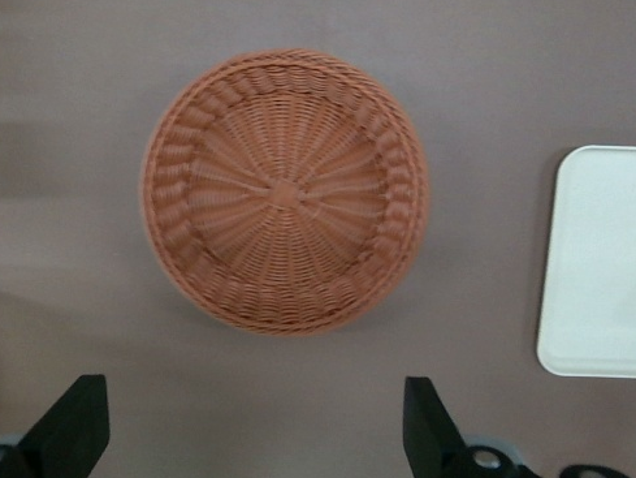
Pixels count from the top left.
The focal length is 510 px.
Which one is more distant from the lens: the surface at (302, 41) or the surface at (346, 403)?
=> Farther: the surface at (346, 403)
